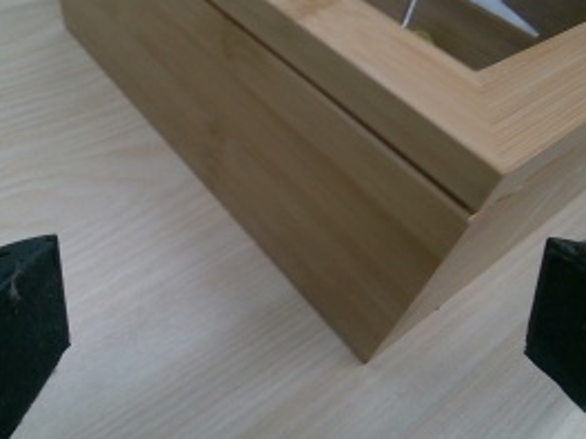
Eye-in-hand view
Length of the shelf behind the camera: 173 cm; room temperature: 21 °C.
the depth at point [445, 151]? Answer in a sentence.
It's 0.101 metres away.
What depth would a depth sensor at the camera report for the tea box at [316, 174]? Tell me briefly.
Maybe 0.135 metres.
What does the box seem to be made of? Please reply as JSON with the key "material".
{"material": "wood, possibly bamboo"}
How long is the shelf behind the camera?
173 cm
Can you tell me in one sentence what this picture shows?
A wooden box with a framed top, through which a few items can be glimpsed, sits on a pale wood-grain surface between two dark gripper fingers.
